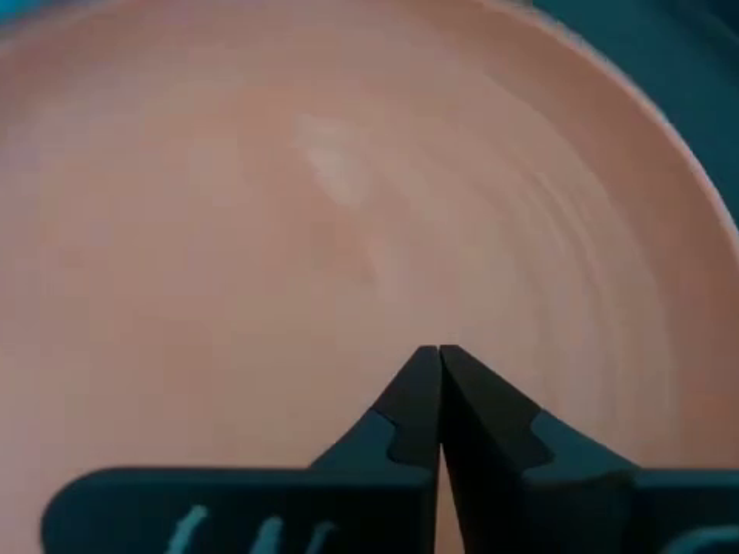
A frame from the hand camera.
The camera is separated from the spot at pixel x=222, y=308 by 14 cm.
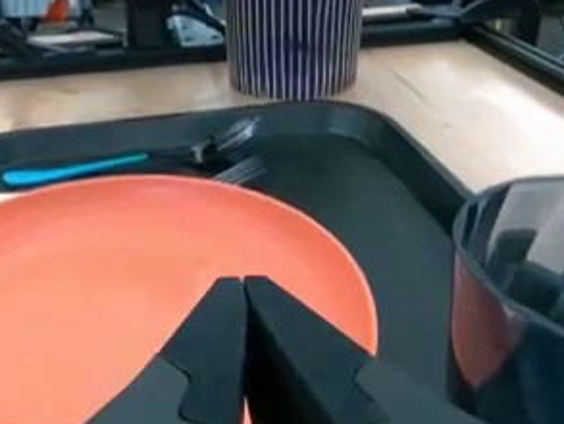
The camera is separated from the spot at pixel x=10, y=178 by 43 cm.
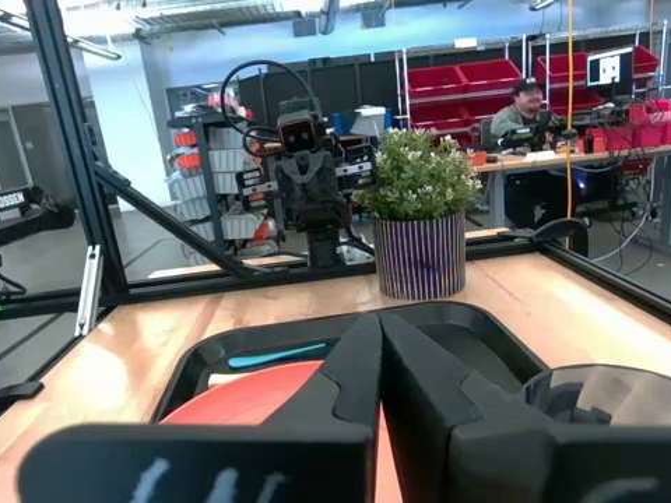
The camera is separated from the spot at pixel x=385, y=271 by 63 cm.
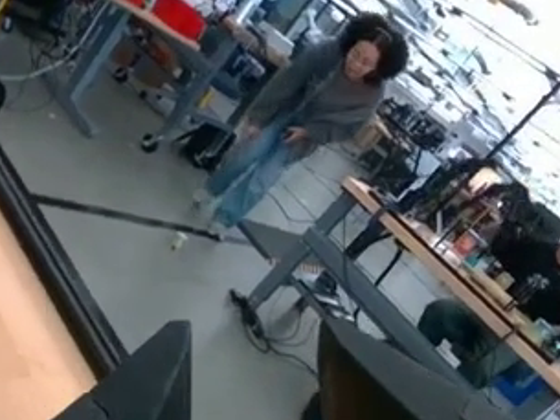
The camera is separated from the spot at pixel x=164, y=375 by 8 cm.
